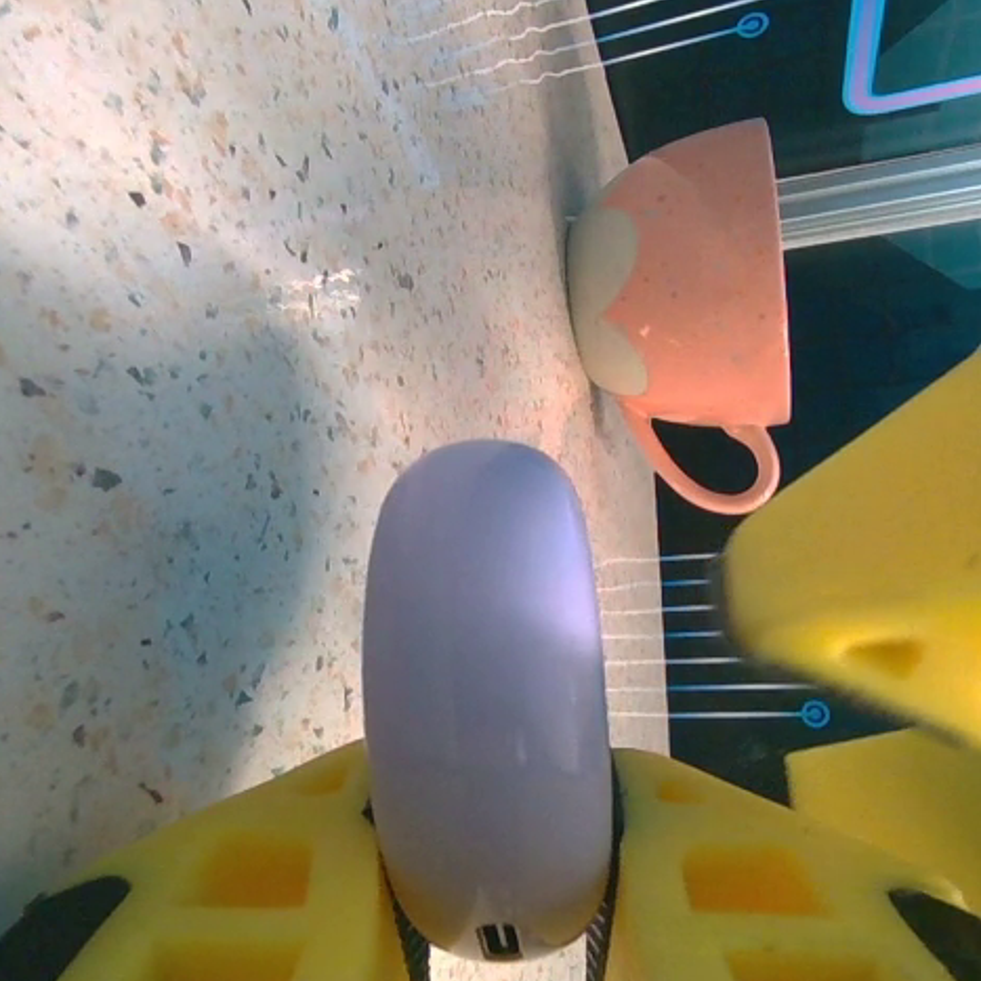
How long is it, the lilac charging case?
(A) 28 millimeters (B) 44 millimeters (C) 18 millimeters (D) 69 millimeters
(B)

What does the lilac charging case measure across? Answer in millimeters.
19 millimeters

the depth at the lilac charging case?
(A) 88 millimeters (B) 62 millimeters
(B)

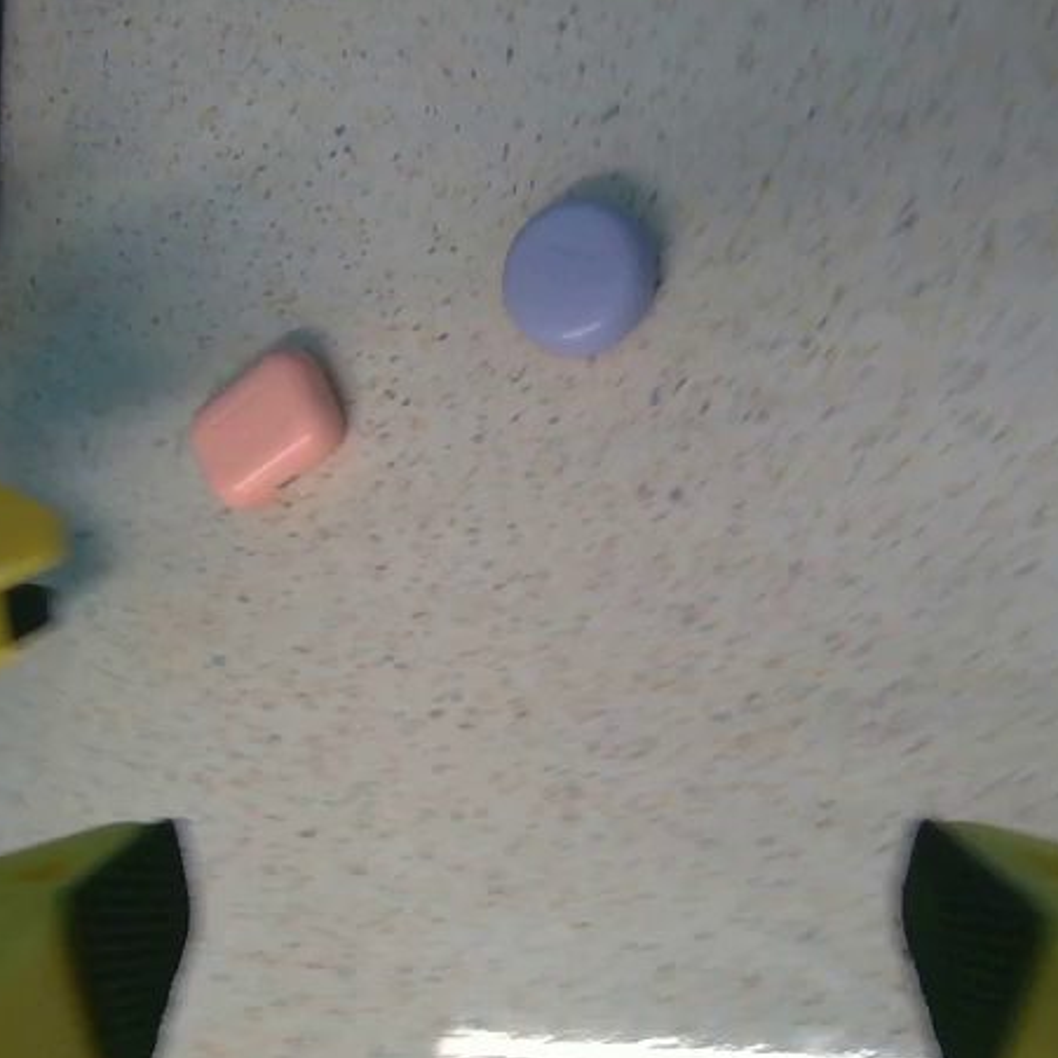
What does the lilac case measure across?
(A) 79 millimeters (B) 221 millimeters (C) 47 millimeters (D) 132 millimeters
(C)

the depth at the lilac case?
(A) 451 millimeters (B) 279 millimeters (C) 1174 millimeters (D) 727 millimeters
(B)

